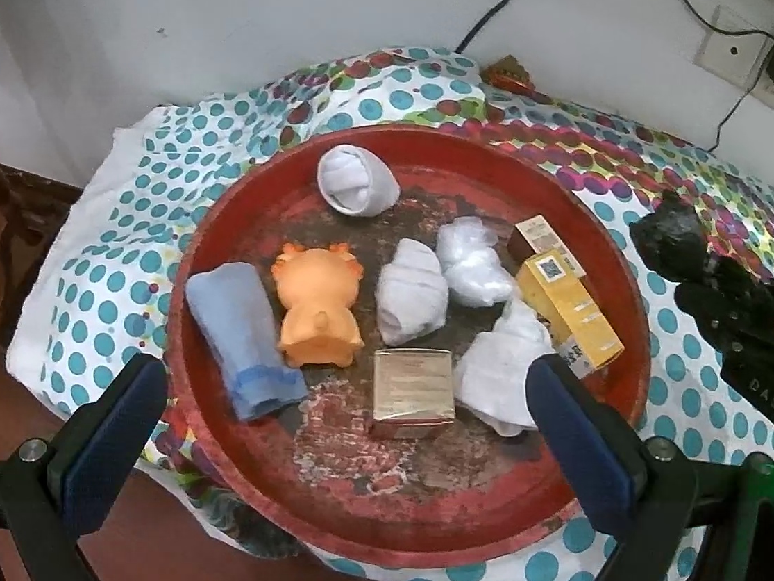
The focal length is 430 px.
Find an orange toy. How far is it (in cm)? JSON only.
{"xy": [318, 281], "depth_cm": 26.0}
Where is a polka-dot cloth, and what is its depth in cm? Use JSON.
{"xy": [110, 303], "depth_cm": 40.1}
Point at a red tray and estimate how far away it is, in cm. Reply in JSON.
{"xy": [469, 494], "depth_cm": 21.7}
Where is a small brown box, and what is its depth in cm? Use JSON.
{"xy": [415, 404], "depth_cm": 21.2}
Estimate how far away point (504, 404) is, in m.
0.217
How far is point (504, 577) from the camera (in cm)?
18.3
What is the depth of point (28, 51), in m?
0.674
